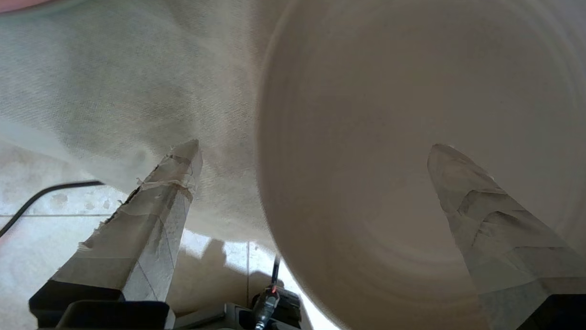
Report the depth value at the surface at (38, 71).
About 12.9 centimeters.
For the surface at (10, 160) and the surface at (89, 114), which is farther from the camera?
The surface at (10, 160).
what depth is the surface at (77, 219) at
About 55.7 centimeters.
